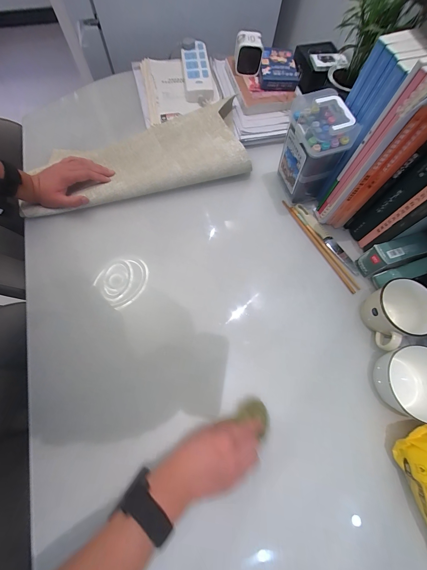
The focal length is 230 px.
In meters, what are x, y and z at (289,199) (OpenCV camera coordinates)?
(0.181, -0.203, 0.546)

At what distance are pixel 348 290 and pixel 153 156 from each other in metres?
0.529

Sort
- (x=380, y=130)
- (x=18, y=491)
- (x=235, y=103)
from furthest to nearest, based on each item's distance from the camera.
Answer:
(x=235, y=103), (x=18, y=491), (x=380, y=130)

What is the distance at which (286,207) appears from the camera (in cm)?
54.7

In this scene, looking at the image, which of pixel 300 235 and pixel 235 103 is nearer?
pixel 300 235

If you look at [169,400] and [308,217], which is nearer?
[169,400]

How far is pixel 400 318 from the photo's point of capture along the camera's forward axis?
451mm

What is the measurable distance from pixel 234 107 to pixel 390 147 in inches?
17.13

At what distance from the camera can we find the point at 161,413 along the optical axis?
1.321ft

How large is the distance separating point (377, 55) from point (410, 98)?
0.114 meters

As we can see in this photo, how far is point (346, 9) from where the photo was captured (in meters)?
0.449

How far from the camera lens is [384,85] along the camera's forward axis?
350mm

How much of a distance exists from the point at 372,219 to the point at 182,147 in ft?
1.457

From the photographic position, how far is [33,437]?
37.8 cm

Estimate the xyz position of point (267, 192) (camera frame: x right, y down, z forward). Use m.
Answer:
(0.127, -0.218, 0.548)

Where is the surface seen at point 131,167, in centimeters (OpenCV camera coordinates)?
(-18.9, -27.2, 53.5)

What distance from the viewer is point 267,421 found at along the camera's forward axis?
38.5cm

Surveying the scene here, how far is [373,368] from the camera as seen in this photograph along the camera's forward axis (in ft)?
1.451

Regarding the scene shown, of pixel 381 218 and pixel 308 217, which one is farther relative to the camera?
pixel 308 217

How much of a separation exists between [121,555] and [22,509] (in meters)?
0.285

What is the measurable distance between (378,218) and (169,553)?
2.419 ft

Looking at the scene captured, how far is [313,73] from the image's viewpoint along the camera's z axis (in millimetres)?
600

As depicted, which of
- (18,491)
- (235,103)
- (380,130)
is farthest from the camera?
(235,103)
